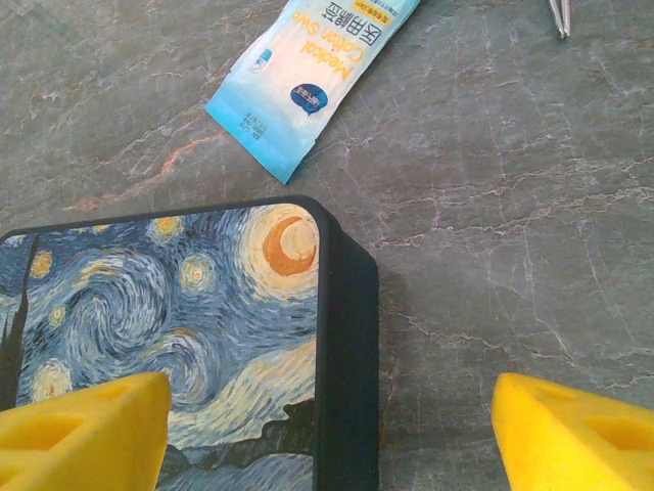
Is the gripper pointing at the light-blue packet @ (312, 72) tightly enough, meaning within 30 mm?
No.
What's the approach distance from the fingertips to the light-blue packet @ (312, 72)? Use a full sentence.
Along where the gripper points, the separation between its tips and the light-blue packet @ (312, 72) is 0.180 m.
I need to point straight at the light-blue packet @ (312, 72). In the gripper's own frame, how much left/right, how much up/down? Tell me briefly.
You'd move 0.011 m to the left and 0.060 m up.
